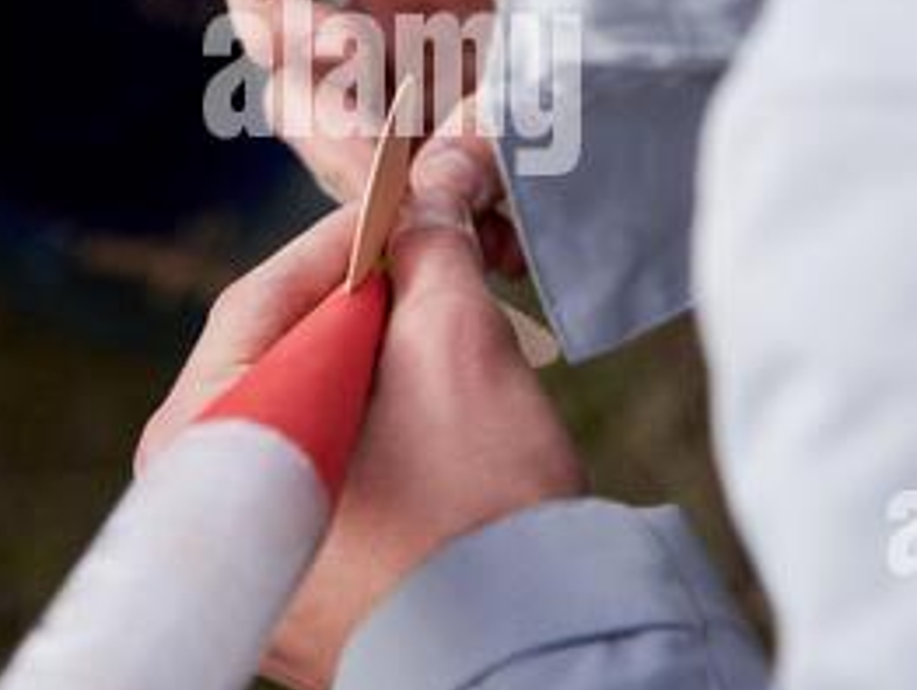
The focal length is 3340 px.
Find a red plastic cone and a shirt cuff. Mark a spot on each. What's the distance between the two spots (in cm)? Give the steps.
Red plastic cone: pixel (316, 380), depth ≈ 79.2 cm
Shirt cuff: pixel (495, 632), depth ≈ 78.1 cm
Gap in the image plane ≈ 7.2 cm
Depth gap = 79.2 − 78.1 = 1.1 cm
Straight-line distance = √(gap in the image plane² + depth gap²) = √(7.2² + 1.1²) = 7.3 cm
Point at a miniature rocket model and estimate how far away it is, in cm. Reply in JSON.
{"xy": [166, 607], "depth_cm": 71.3}
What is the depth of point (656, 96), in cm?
89.3
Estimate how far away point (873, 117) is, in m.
0.65
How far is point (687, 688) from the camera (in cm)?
78.3
